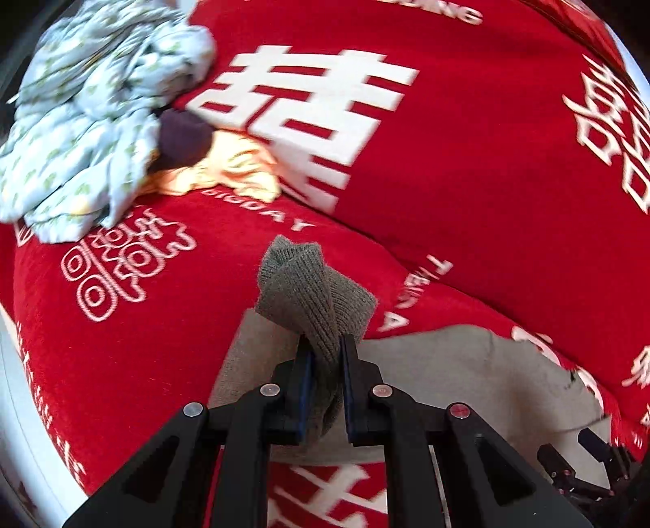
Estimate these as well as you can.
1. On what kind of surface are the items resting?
Red fabric with white printed characters
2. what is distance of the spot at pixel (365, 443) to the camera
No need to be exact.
Approximately 63 mm
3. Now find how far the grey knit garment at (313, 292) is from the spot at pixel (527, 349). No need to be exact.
Approximately 362 mm
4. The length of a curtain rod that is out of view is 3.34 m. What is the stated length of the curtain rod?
3.34 m
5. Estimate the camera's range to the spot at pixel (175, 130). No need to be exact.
Approximately 306 mm
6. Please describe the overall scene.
A black two-jaw gripper is positioned around a raised fold of grey fabric. Beneath it is red fabric printed with white characters and lettering. A bunched, light-coloured patterned cloth lies at the upper left, beside smaller dark and pale orange fabric pieces.
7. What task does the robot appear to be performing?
The gripper appears to be picking up or handling a piece of fabric.
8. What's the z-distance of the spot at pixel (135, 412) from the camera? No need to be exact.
Approximately 142 mm
